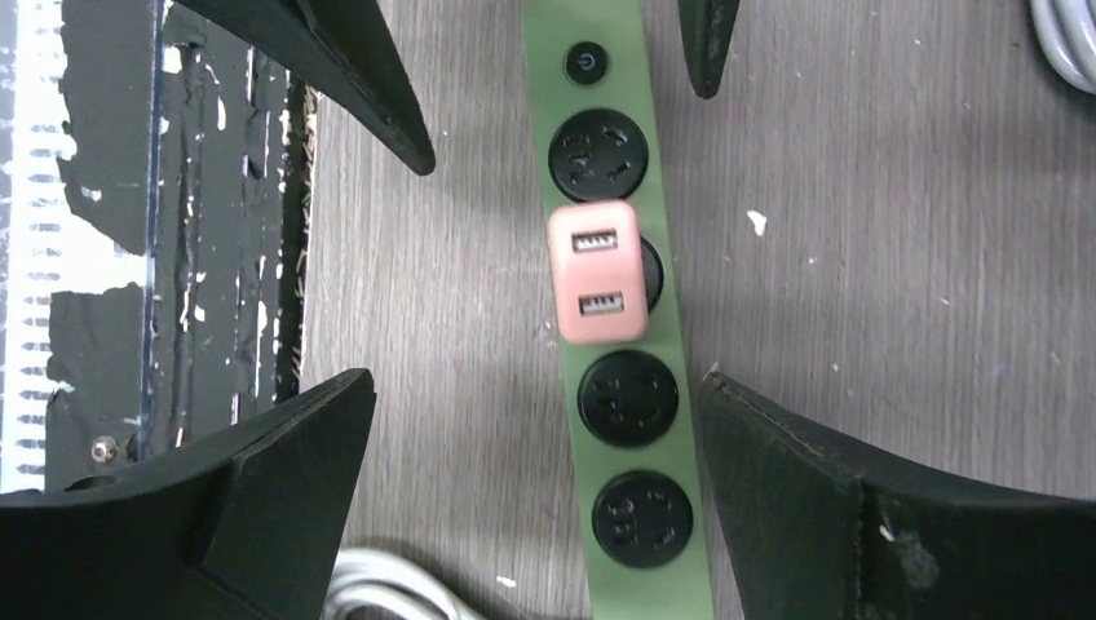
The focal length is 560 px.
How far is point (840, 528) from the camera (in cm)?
7.8
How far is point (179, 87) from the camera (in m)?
0.245
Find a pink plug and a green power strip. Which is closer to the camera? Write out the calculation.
Pink plug: pixel (595, 226), depth ≈ 15.8 cm
Green power strip: pixel (587, 76), depth ≈ 20.5 cm
Comparison: 15.8 < 20.5
Answer: pink plug
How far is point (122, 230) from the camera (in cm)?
24.5
